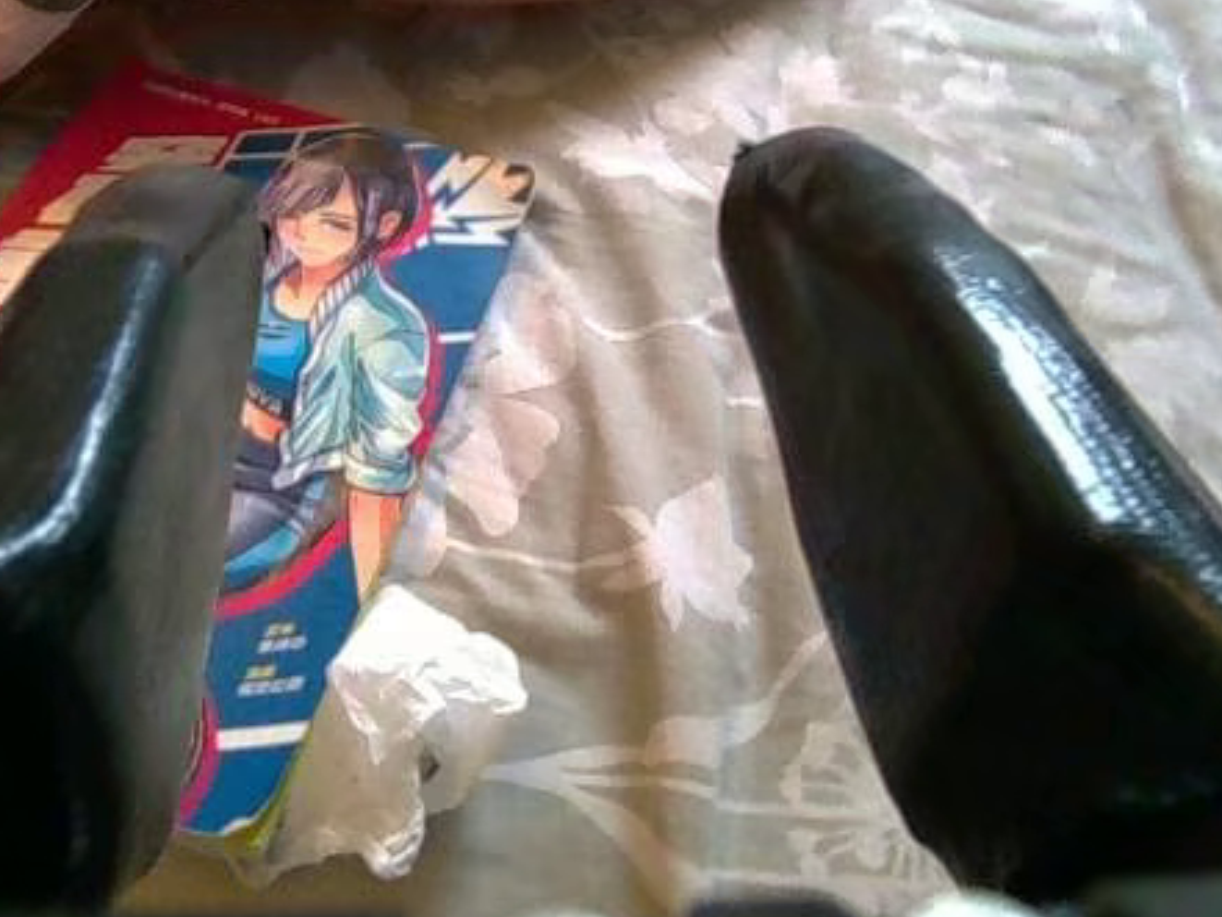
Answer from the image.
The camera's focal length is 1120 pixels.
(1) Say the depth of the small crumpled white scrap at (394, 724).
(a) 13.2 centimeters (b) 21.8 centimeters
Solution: (b)
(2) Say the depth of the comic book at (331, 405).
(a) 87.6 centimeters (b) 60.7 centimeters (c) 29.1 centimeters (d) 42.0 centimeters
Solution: (c)
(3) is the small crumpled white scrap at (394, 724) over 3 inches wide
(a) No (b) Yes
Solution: (a)
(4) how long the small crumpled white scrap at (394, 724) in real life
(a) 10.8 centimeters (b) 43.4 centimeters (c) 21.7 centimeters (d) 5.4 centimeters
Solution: (d)
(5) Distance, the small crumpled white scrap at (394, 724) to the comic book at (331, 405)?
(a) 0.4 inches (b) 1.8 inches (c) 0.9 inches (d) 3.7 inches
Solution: (d)
